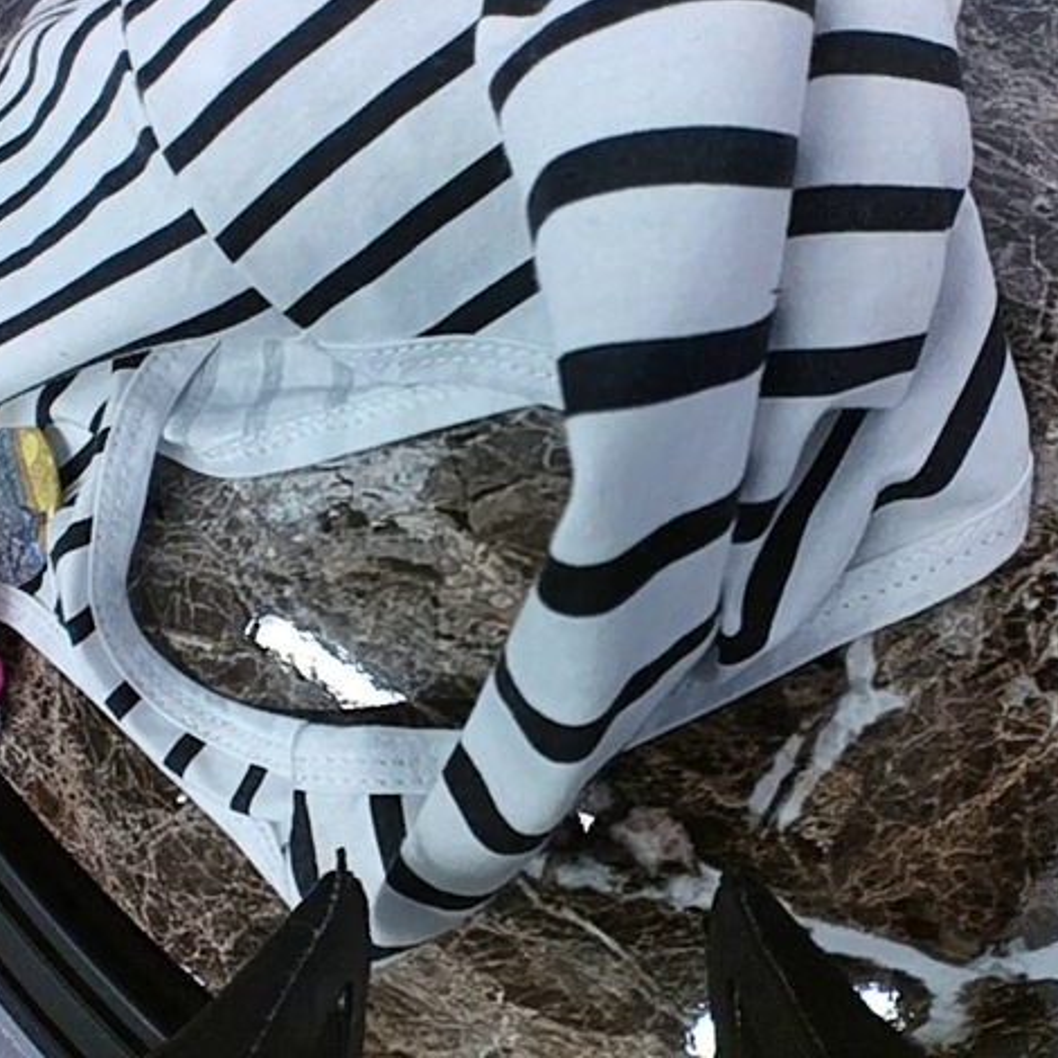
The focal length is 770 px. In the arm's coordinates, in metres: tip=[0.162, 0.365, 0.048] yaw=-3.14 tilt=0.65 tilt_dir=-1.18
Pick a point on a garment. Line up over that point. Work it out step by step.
Garment: at (269, 223)
Where the gripper would land: (596, 848)
Offset right in the picture ≈ -0.044 m
Offset up in the picture ≈ 0.103 m
Picture right, in the arm's axes = (cos(yaw), sin(yaw)) = (cos(-3.14), sin(-3.14)) = (-1.000, -0.002)
Picture up, in the arm's axes = (-sin(yaw), cos(yaw)) = (0.002, -1.000)
Move = offset right × picture right + offset up × picture up = -0.044 × (-1.000, -0.002) + 0.103 × (0.002, -1.000) = (0.044, -0.103) m
Goal = tip + move = (0.162, 0.365) + (0.044, -0.103) = (0.206, 0.262) m
Distance to move = √(0.044² + (-0.103)²) = 0.112 m
Lined up to begin with (within 0.02 m)? 0.112 ≥ 0.02, so no
